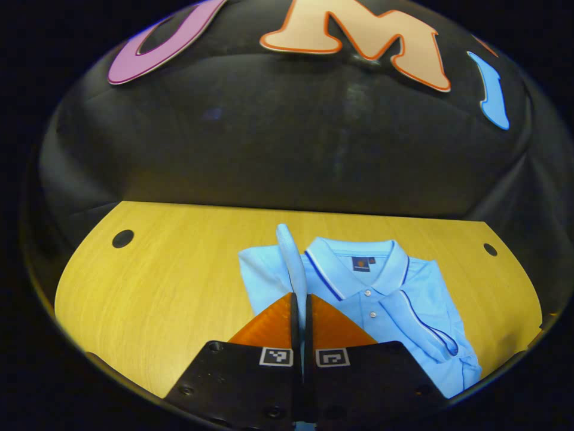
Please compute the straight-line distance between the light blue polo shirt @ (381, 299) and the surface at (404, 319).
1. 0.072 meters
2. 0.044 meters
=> 2
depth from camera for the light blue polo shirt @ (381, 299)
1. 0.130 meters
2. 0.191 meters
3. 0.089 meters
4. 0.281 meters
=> 2
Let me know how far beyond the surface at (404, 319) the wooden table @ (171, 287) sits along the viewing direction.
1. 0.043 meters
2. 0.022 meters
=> 1
